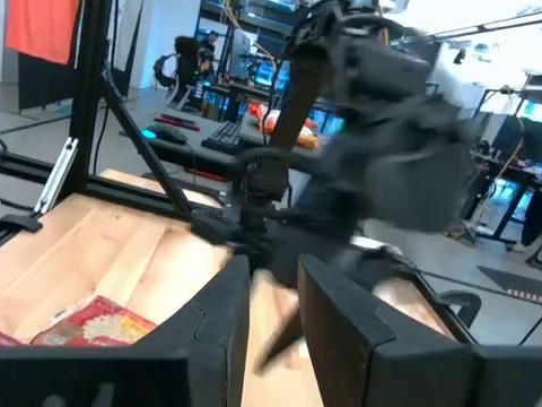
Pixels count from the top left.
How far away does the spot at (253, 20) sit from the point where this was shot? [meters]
Maybe 4.53 meters.
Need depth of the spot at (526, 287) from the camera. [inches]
138 inches from the camera.
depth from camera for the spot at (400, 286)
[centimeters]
Close to 76 centimeters.
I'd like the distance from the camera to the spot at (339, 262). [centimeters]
About 23 centimeters.
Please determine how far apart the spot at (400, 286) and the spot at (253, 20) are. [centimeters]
It comes to 451 centimeters.
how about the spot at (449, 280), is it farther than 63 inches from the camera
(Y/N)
Y
